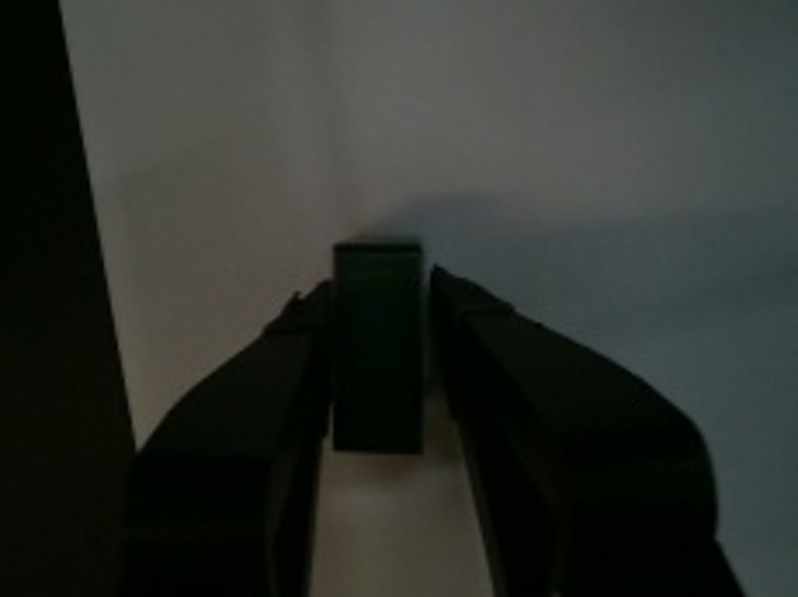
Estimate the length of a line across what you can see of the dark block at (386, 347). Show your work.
Actual span ≈ 2.0 cm
Edges: (334, 347), (421, 347)
Apparent span = 421 - 334 = 87 px
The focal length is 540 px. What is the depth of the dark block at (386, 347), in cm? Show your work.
Depth = focal length × actual span / apparent span = 540 × 2.0 / 87 = 12.4 cm
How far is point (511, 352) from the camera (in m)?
0.098
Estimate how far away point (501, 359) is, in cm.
9.7
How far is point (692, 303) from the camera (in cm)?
14.7
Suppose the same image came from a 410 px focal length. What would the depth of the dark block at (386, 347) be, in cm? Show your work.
Depth = focal length × actual span / apparent span = 410 × 2.0 / 87 = 9.4 cm
